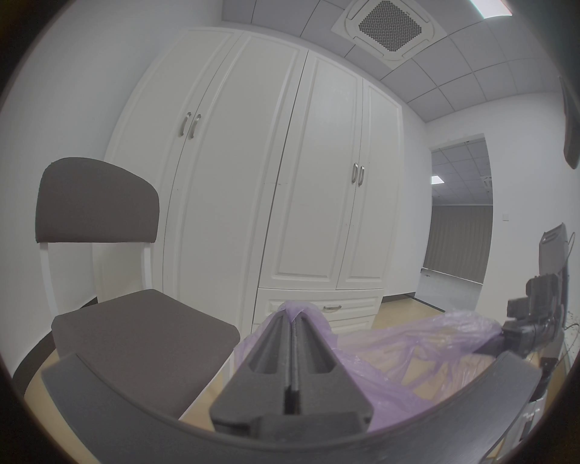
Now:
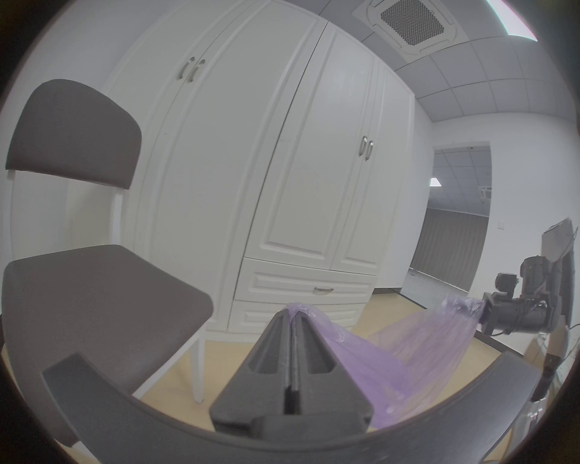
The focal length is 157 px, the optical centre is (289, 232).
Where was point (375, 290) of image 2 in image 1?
[386, 299]
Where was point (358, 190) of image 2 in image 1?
[355, 215]
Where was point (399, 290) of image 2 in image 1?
[413, 294]
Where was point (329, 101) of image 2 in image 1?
[318, 136]
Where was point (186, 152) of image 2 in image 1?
[199, 204]
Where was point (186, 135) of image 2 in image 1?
[197, 189]
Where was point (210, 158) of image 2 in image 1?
[220, 208]
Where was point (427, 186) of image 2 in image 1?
[429, 186]
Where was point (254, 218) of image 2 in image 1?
[263, 254]
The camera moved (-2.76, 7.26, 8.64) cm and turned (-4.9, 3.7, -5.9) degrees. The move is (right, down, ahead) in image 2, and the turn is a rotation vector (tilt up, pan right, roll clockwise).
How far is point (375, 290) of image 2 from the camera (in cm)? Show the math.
Match in image 1: (386, 299)
Lens distortion: too large to triangulate
Depth: about 179.4 cm
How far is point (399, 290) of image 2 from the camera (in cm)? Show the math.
Match in image 1: (413, 294)
Lens distortion: too large to triangulate
Depth: about 206.0 cm
